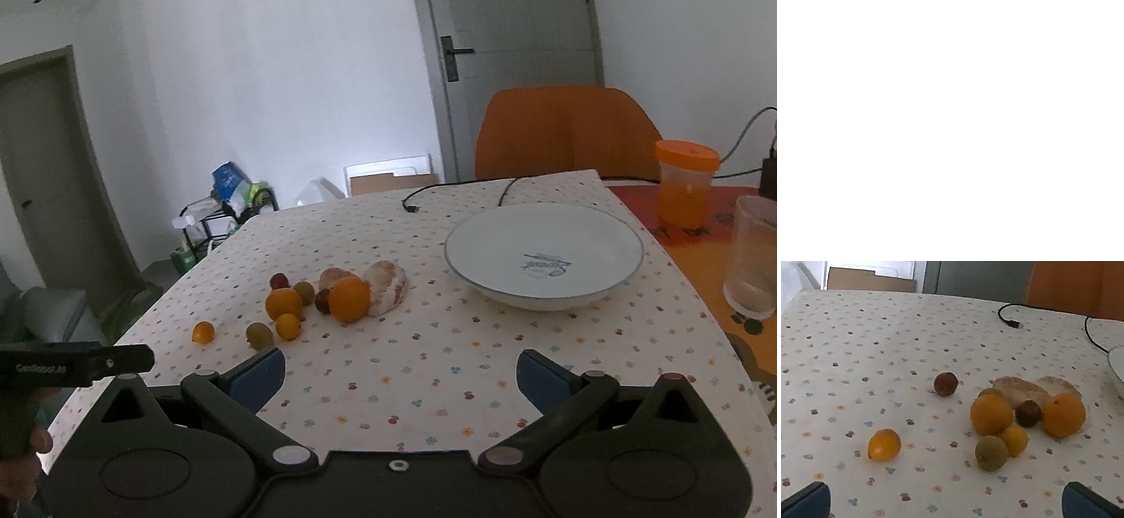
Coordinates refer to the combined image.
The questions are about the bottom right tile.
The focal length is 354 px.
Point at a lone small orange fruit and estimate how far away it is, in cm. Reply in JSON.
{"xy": [884, 445], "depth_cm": 25.9}
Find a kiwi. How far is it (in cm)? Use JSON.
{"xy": [991, 452], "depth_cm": 26.9}
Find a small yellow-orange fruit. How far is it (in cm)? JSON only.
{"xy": [1014, 440], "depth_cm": 28.7}
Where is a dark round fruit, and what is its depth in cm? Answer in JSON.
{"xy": [1028, 413], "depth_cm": 32.6}
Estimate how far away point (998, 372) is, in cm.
41.3
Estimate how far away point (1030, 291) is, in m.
0.75
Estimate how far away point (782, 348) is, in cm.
38.0
